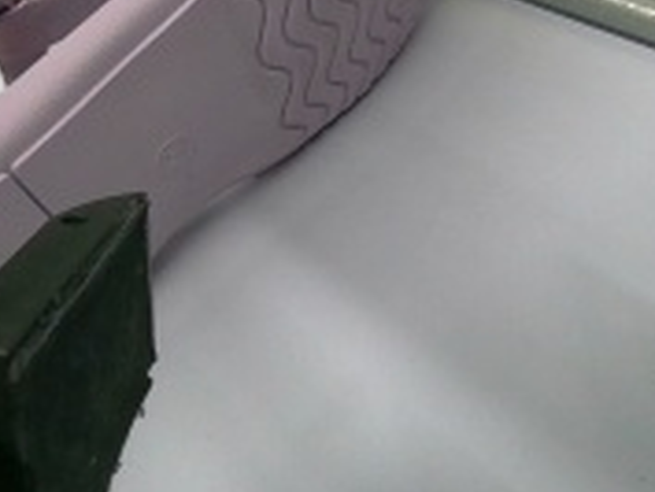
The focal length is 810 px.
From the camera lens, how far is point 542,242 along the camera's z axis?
0.540 ft

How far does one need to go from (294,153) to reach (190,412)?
0.068 metres

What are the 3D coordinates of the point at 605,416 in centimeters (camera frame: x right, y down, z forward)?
(4.8, 2.9, 14.0)

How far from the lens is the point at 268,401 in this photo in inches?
6.07

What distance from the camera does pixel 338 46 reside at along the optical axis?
0.174 metres

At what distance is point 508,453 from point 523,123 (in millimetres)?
80

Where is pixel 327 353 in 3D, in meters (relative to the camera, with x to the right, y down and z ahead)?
(0.000, 0.021, 0.158)

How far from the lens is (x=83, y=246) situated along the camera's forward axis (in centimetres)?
8.5

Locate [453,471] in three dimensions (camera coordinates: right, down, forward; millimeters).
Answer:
(21, 38, 139)

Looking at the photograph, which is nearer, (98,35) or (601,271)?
(98,35)

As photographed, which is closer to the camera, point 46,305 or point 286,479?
point 46,305

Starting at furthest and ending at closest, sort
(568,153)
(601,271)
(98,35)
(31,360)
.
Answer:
(568,153)
(601,271)
(98,35)
(31,360)

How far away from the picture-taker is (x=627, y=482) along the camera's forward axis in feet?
0.436

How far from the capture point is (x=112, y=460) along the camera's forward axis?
0.087 m

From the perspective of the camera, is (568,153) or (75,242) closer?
(75,242)

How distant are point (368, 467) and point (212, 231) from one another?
6.6cm

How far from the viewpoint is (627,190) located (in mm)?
168

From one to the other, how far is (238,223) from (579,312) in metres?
0.076

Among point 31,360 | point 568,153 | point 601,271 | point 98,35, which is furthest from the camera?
point 568,153

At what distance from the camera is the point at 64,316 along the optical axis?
0.240 ft

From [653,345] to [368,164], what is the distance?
0.074 m

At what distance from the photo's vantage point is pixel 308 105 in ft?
0.588

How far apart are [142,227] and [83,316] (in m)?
0.020
